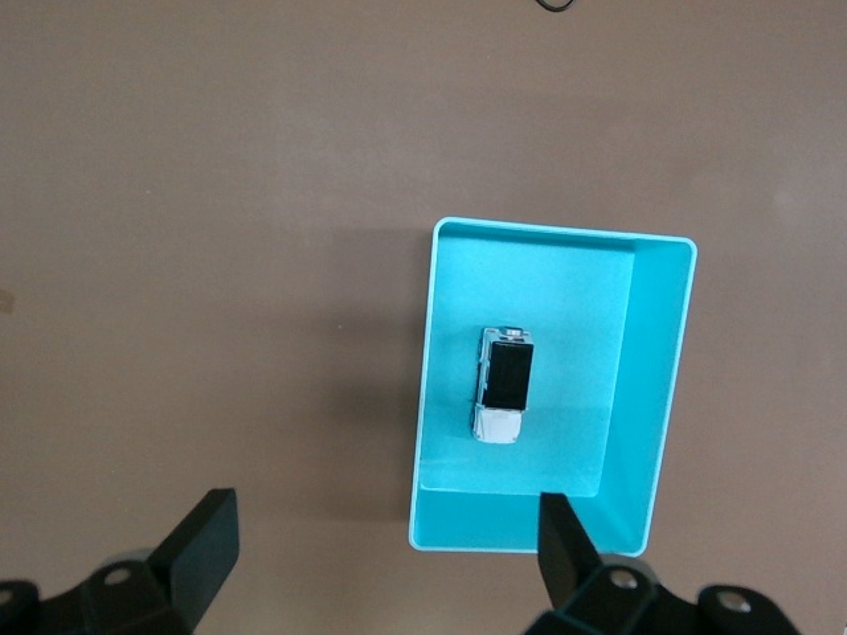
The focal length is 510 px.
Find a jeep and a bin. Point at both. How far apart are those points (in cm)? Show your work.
Jeep: at (504, 384), depth ≈ 52.4 cm
Bin: at (654, 384), depth ≈ 50.8 cm
Difference in the image plane ≈ 14.7 cm
Depth difference = 52.4 - 50.8 = 1.6 cm
Total distance = sqrt(difference in the image plane^2 + depth difference^2) = sqrt(14.7^2 + 1.6^2) = 14.8 cm
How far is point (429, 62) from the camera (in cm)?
51.6
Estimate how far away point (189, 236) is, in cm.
52.9
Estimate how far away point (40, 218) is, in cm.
51.7
